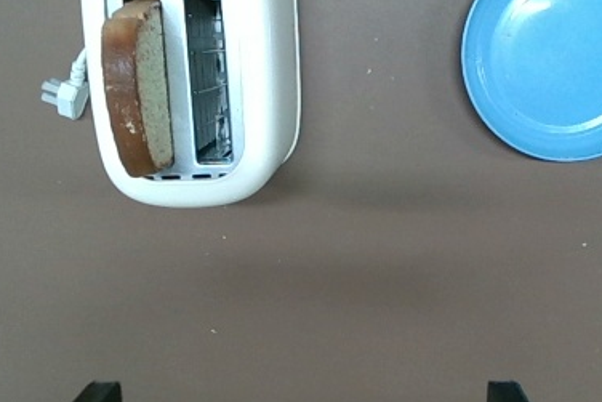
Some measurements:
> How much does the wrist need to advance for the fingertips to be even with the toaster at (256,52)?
26.6 cm.
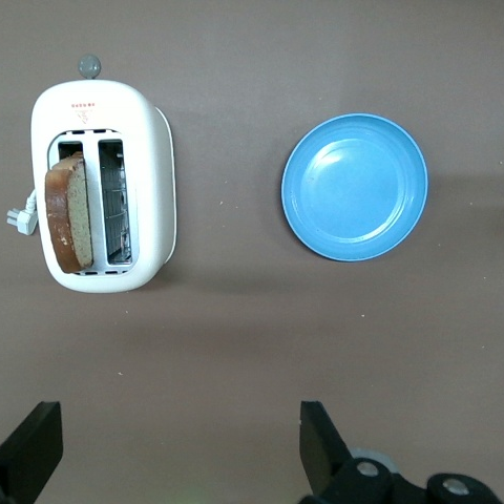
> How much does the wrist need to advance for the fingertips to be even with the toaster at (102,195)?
27.2 cm.
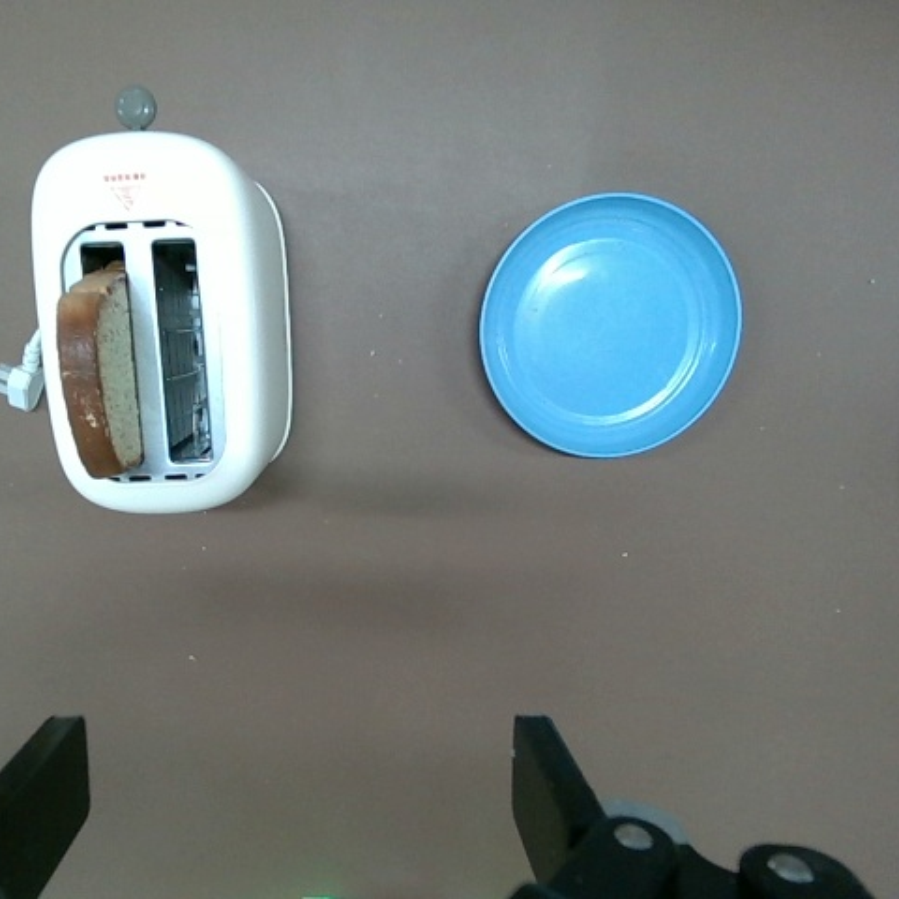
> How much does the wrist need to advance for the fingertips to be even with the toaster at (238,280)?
26.6 cm.
